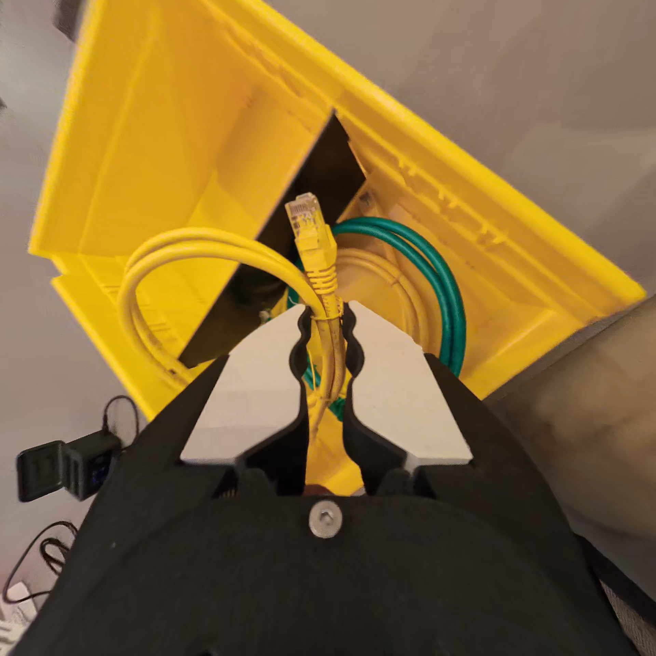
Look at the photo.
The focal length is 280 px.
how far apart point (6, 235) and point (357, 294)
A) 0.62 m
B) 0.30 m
A
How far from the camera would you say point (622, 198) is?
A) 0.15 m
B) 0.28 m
A
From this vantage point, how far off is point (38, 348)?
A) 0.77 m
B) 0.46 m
B
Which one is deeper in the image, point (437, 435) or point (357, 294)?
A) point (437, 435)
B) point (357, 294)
B
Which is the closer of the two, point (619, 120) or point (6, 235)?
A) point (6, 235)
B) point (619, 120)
B
